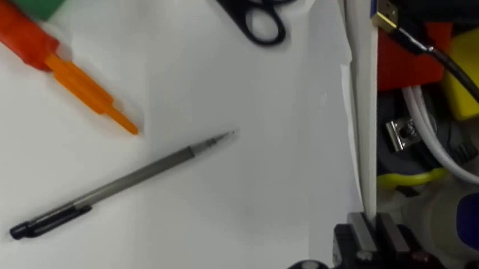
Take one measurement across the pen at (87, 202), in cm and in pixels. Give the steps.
True size ≈ 14.0 cm
Endpoints: (12, 237), (218, 142)
Size in pixels = sqrt((218 - 12)^2 + (237 - 142)^2) = 227 px
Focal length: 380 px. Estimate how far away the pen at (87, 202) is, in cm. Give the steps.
Depth = focal length * true size / size in pixels = 380 * 14.0 / 227 = 23.4 cm
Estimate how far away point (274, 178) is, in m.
0.277
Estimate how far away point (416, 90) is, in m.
0.248
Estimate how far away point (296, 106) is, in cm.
27.2
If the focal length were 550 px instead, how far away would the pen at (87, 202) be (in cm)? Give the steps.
Depth = focal length * true size / size in pixels = 550 * 14.0 / 227 = 33.9 cm
